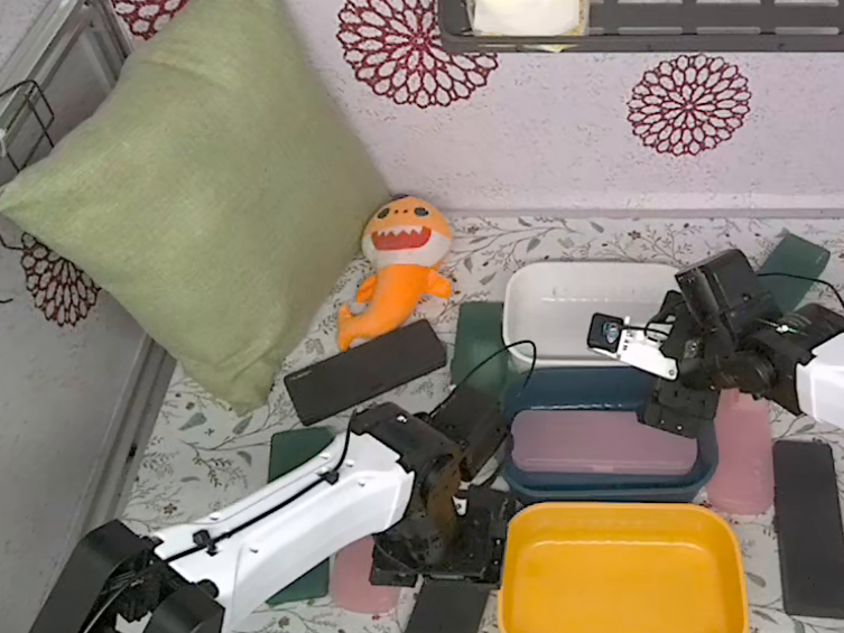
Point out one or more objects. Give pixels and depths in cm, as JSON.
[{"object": "green pencil case", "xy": [790, 269], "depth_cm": 117.8}, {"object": "green square pillow", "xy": [206, 175], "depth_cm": 59.3}, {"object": "green pencil case by white box", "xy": [480, 353], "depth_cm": 106.4}, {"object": "white storage box", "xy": [547, 300], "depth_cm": 112.6}, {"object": "yellow storage box", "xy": [664, 583], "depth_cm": 87.8}, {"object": "green pencil case", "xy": [287, 450], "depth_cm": 98.2}]
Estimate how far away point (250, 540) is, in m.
0.491
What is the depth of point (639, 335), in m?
0.784
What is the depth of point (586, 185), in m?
1.249
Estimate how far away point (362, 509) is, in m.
0.564
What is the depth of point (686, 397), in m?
0.810
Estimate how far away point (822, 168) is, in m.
1.237
